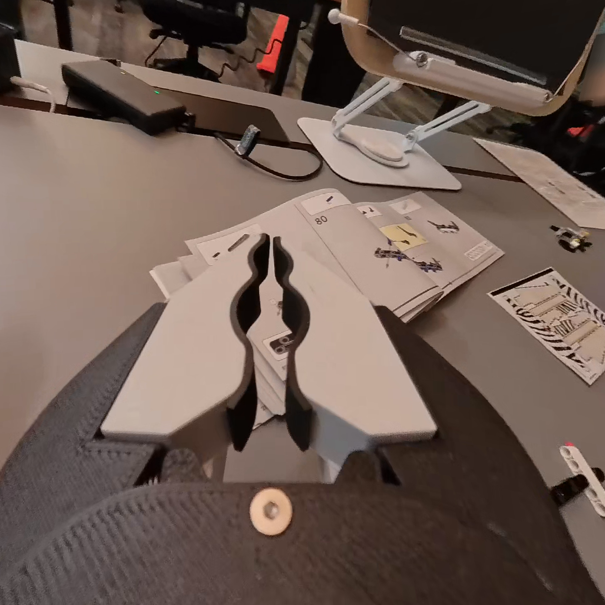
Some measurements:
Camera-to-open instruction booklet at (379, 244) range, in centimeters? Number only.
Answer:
28.4
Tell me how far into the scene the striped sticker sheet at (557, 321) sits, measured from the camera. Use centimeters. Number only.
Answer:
37.0
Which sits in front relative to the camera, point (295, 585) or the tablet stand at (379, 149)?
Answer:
point (295, 585)
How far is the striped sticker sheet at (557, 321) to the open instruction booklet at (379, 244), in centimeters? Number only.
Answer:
21.8
